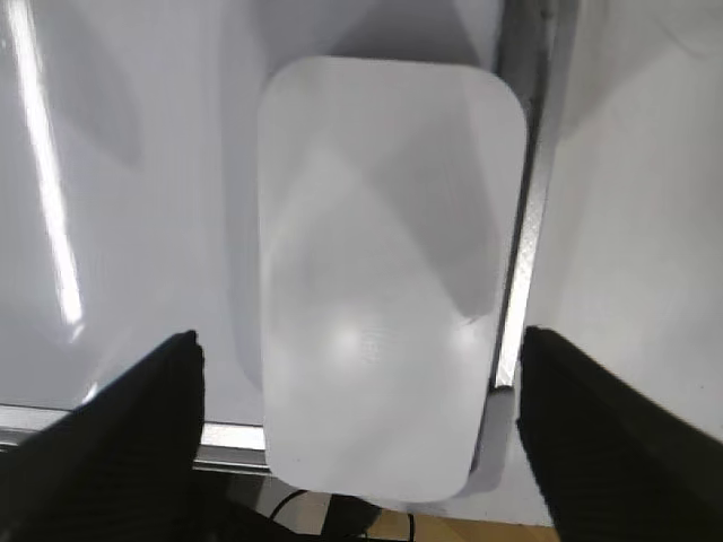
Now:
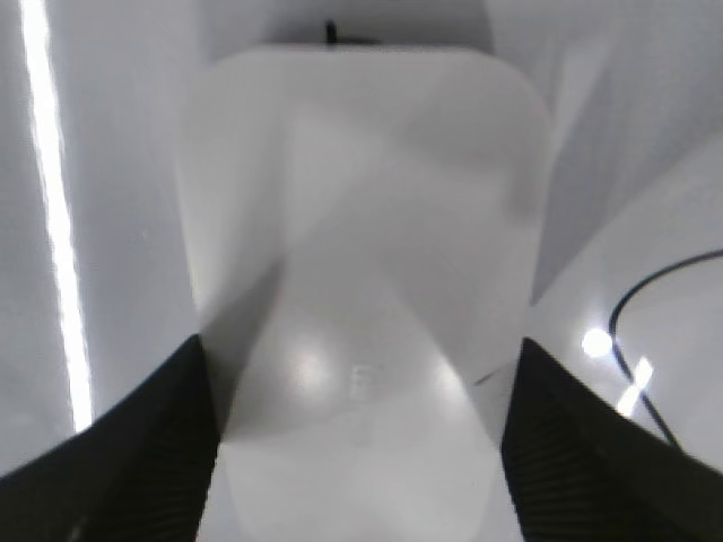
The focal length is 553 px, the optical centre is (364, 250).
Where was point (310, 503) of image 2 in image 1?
out of view
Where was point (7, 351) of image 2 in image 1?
out of view
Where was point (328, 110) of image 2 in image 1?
out of view
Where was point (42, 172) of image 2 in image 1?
out of view
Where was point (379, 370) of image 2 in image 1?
out of view
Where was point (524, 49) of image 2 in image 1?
out of view
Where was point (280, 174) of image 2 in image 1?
out of view
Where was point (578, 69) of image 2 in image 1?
out of view
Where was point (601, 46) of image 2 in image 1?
out of view
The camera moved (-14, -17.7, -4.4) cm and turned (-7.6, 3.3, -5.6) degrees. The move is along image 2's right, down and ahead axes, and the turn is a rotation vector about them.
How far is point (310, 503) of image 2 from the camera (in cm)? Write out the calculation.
Match in image 1: out of view, so can't triangulate
Depth ≈ 12.8 cm
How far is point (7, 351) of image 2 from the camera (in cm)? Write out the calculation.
Match in image 1: out of view, so can't triangulate
Depth ≈ 15.4 cm
